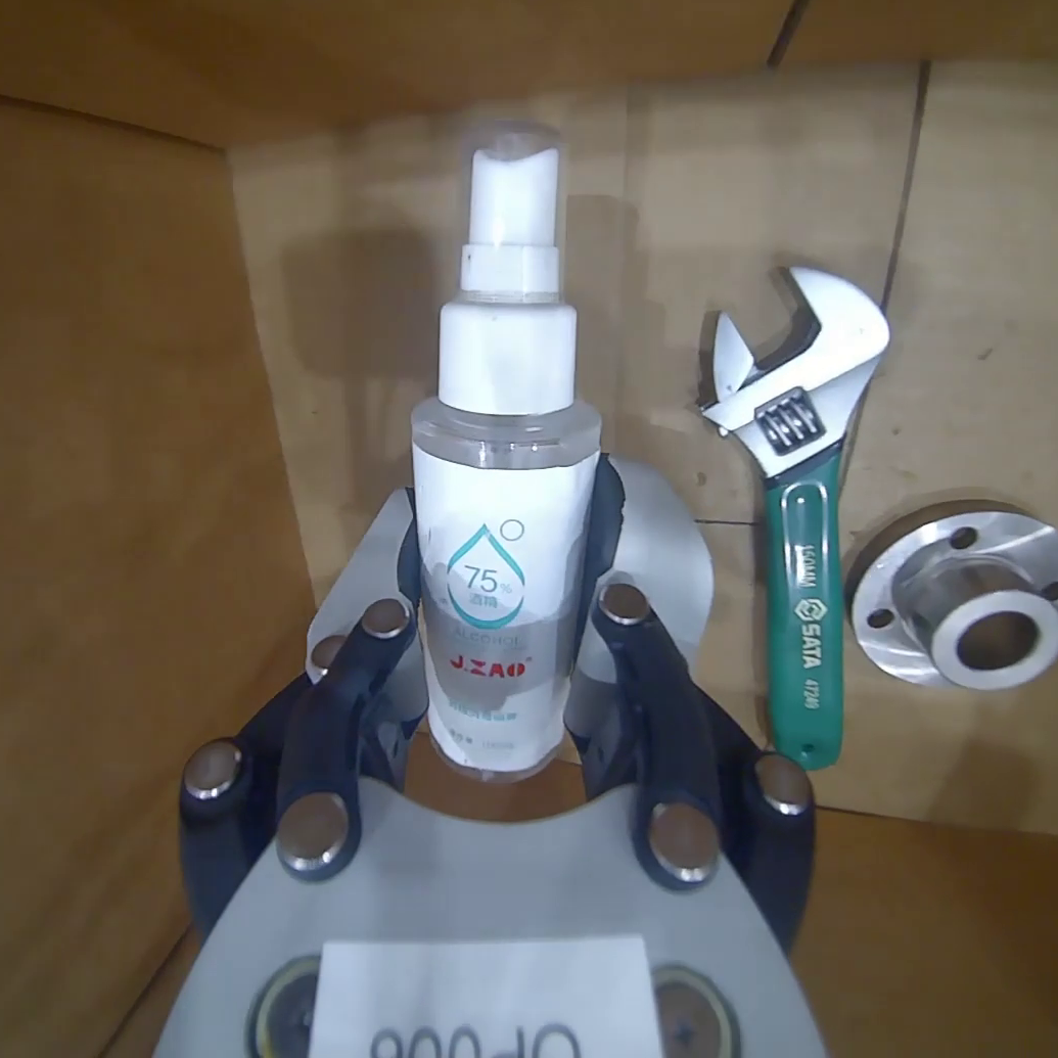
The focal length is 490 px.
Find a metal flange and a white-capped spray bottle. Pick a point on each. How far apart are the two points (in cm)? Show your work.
Metal flange: pixel (967, 607), depth ≈ 10.9 cm
White-capped spray bottle: pixel (502, 467), depth ≈ 9.4 cm
Gap across the image ≈ 11.5 cm
Depth gap = 10.9 - 9.4 = 1.5 cm
Total distance = √(gap across the image² + depth gap²) = √(11.5² + 1.5²) = 11.6 cm
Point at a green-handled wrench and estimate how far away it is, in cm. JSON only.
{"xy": [798, 552], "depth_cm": 12.9}
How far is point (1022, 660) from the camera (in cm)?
10.9
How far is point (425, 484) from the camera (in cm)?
10.2
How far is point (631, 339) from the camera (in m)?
0.133
